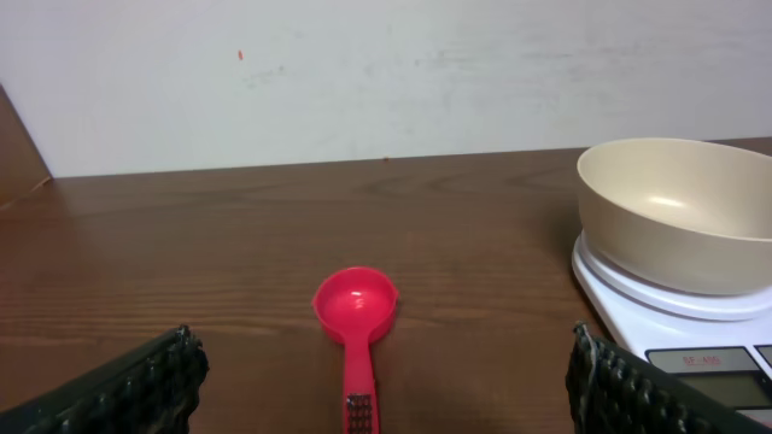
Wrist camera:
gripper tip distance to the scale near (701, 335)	0.28 m
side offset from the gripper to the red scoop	0.03 m left
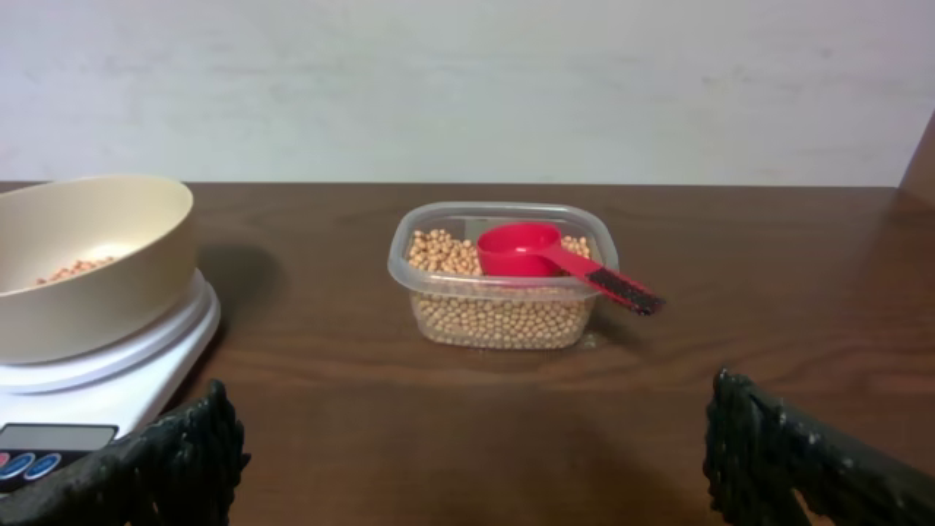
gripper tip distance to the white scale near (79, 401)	0.31 m
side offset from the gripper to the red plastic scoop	0.04 m right
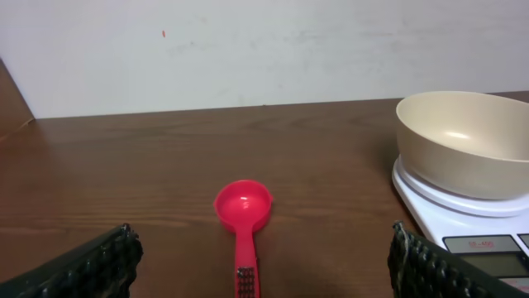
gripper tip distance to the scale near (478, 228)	0.28 m
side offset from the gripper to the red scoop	0.03 m left
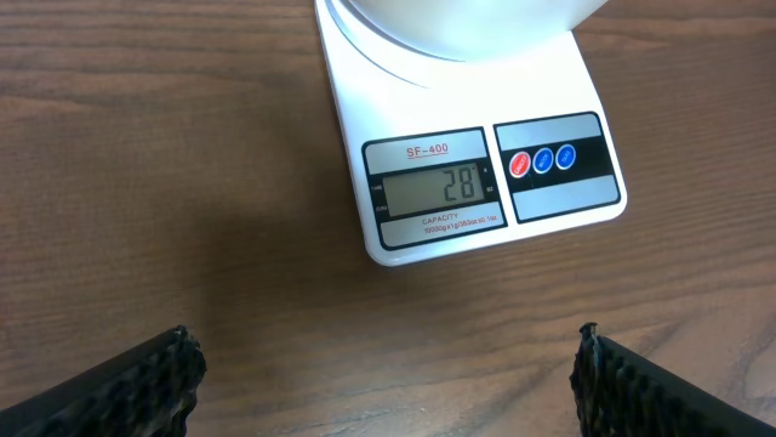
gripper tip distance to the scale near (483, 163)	0.14 m
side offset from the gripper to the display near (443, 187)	0.03 m right
